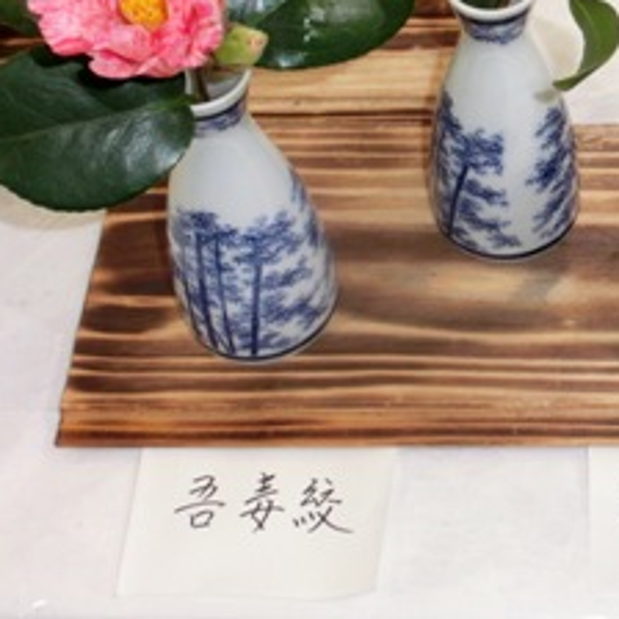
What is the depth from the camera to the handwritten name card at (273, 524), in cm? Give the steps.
Opposite edges: (127, 524), (386, 524)
Actual size parallel to the image plane ≈ 9.2 cm
Size in pixels = 386 - 127 = 259 px
Focal length ≈ 1570 px
Distance = focal length × actual size / size in pixels = 1570 × 9.2 / 259 = 55.8 cm
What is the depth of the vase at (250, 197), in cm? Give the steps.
Opposite edges: (203, 82), (317, 334)
Actual size parallel to the image plane ≈ 9.7 cm
Size in pixels = √((317 - 203)² + (334 - 82)²) = 277 px
Distance = focal length × actual size / size in pixels = 1570 × 9.7 / 277 = 55.0 cm
